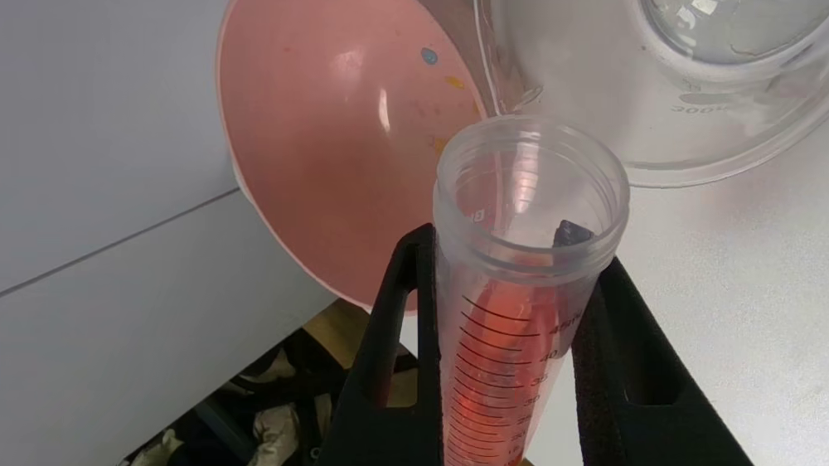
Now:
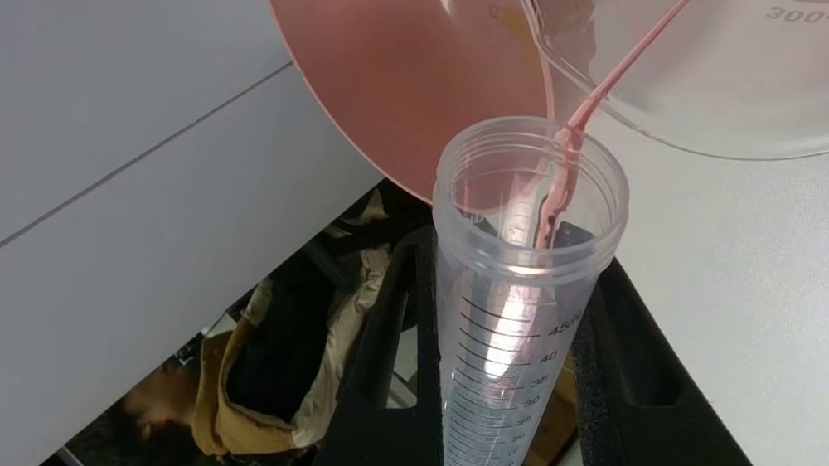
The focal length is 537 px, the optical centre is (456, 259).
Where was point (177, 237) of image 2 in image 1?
[62, 375]
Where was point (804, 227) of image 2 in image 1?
[715, 322]
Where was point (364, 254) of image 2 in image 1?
[260, 415]
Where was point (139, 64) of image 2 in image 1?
[68, 174]
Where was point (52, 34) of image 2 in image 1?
out of view
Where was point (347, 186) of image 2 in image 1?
[258, 332]
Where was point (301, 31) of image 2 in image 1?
[250, 144]
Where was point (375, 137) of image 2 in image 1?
[315, 246]
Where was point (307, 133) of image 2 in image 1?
[226, 269]
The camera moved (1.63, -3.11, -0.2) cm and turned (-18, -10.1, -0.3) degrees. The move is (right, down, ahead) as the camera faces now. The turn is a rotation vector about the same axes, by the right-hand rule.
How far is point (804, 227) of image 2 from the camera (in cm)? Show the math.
Match in image 1: (715, 322)
Lens distortion: small
Corrected for the turn = (715, 322) rotated by (18, 10.1, 0.3) degrees = (849, 150)
Parallax in y = 150 - 227 = -77 px
Pixels from centre = 150 - 259 = -109 px
Depth = (focal length * move down - pixels from centre * move ahead) / parallax = (537 * (-3.11) - (-109) * (-0.2)) / (-77) = (-1670.07 - 21.8) / (-77) = -1691.87 / (-77) = 22.0 cm
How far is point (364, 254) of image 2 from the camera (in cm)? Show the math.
Match in image 1: (260, 415)
Lens distortion: small
Corrected for the turn = (260, 415) rotated by (18, 10.1, 0.3) degrees = (367, 238)
Parallax in y = 238 - 254 = -16 px
Pixels from centre = 238 - 259 = -21 px
Depth = (focal length * move down - pixels from centre * move ahead) / parallax = (537 * (-3.11) - (-21) * (-0.2)) / (-16) = (-1670.07 - 4.2) / (-16) = -1674.27 / (-16) = 104.6 cm
